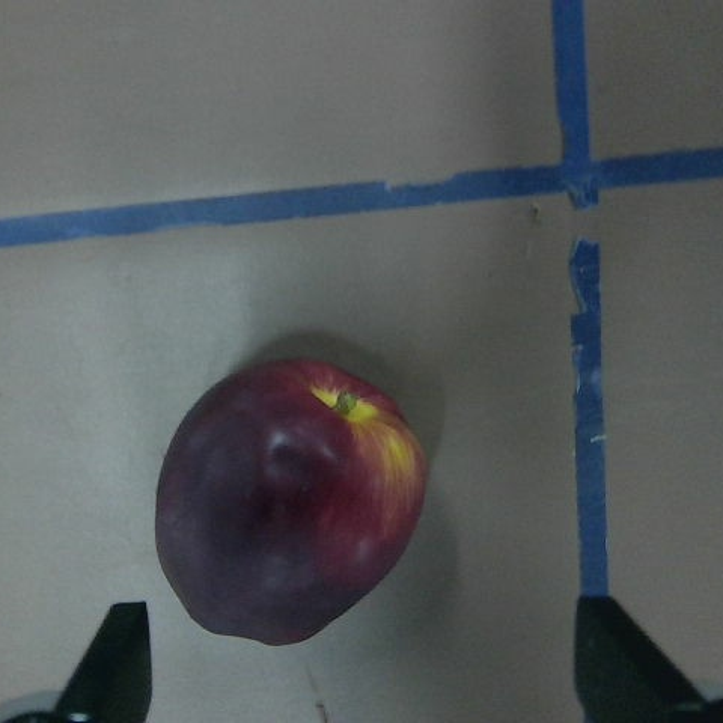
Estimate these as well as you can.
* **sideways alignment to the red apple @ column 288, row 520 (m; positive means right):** -0.017
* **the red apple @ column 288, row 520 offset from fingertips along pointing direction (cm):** 3.1
